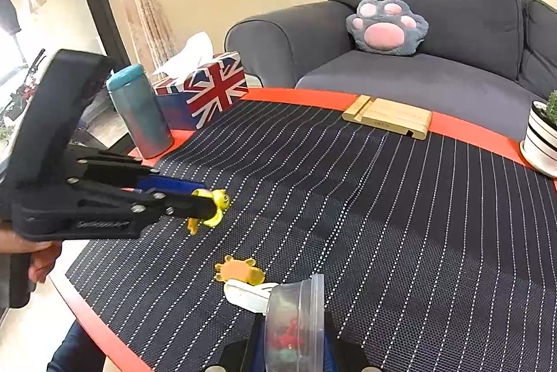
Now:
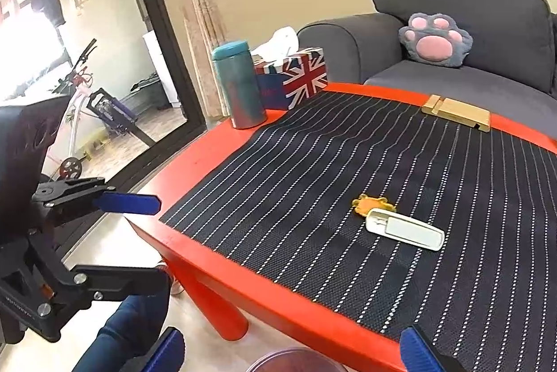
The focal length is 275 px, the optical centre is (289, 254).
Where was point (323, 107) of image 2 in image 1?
[231, 124]
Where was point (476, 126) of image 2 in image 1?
[409, 133]
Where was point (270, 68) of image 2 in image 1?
[172, 87]
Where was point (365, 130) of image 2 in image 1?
[265, 153]
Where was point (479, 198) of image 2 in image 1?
[385, 242]
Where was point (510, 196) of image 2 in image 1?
[432, 234]
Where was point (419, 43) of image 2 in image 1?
[367, 32]
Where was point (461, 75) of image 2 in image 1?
[414, 64]
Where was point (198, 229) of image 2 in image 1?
[90, 290]
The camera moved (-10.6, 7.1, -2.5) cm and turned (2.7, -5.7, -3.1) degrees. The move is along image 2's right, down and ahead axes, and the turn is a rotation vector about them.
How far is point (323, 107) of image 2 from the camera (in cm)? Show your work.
Match in image 1: (231, 124)
Lens distortion: too large to triangulate
Depth by eye: about 45.3 cm
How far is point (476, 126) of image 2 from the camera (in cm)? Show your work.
Match in image 1: (409, 133)
Lens distortion: too large to triangulate
Depth by eye: about 34.8 cm
